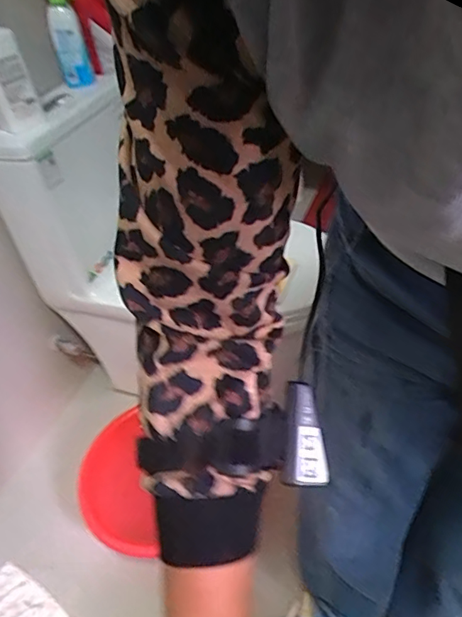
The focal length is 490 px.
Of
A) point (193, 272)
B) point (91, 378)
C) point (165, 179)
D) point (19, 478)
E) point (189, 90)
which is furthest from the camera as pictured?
point (91, 378)

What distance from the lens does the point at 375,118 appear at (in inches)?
7.48

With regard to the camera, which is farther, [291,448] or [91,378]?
[91,378]

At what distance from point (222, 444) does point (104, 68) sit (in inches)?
37.06

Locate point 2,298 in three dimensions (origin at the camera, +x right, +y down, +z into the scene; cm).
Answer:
(-50.8, -2.3, 110.0)

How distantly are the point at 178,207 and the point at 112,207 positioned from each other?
89.7 cm

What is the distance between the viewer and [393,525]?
2.089 feet

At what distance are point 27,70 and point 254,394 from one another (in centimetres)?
78.5

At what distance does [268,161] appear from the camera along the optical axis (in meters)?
0.248

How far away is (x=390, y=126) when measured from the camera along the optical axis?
0.620 feet

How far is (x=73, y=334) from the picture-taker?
133.3cm

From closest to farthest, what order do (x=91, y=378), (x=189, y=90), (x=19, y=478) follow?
(x=189, y=90) → (x=19, y=478) → (x=91, y=378)

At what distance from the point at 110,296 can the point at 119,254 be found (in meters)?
0.841

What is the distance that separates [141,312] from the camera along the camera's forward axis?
0.305m

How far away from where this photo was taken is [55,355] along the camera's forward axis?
1.322 metres

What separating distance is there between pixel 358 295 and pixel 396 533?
357mm

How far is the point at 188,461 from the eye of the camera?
1.005 ft

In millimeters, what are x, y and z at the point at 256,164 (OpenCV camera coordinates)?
(13, -72, 246)

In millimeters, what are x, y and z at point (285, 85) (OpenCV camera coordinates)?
(22, -91, 200)

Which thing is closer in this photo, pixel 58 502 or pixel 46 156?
pixel 46 156

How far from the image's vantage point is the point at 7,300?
44.09 inches

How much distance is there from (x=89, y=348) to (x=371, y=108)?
1.260 m

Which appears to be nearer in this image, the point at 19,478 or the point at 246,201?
the point at 246,201
